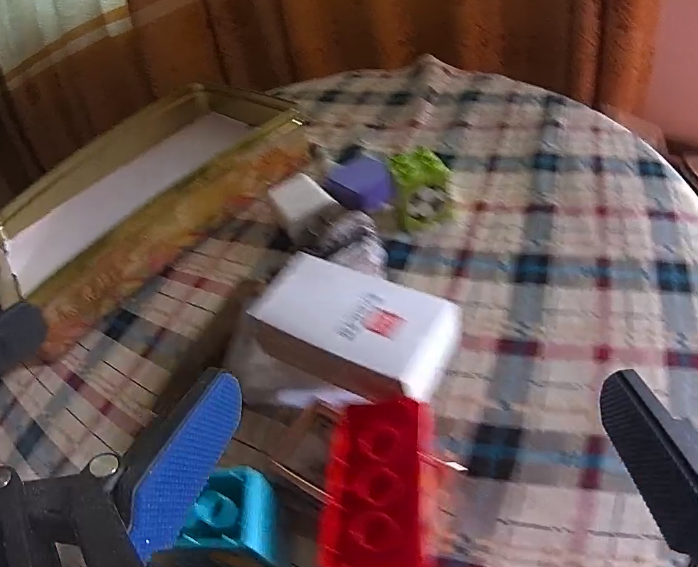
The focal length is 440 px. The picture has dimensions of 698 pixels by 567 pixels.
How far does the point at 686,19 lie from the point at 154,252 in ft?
2.854

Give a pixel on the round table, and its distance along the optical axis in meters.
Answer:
(593,198), 0.249 meters

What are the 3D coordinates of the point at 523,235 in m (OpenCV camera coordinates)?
(0.104, -0.028, 0.248)

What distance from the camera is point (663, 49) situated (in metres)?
0.553

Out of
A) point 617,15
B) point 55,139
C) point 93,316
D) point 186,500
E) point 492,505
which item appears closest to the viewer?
point 186,500

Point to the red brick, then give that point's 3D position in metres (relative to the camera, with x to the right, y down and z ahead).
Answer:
[375,489], at (0.006, 0.067, 0.132)

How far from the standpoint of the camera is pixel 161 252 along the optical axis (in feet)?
0.977

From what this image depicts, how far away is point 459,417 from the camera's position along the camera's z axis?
7.14 inches

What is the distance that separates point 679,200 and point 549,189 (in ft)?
0.305

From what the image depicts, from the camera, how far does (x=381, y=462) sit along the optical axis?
5.38 inches

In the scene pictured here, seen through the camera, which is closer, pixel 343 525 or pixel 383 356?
pixel 343 525

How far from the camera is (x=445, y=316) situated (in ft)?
0.527

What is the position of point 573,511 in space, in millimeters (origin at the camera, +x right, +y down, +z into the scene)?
(80, 88, 133)

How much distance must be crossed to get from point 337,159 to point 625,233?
0.773 feet

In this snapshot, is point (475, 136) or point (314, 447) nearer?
point (314, 447)

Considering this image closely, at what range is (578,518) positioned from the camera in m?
0.130

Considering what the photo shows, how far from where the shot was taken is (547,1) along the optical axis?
51.6 centimetres

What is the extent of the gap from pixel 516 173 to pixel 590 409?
188 mm

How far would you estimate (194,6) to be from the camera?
698 mm
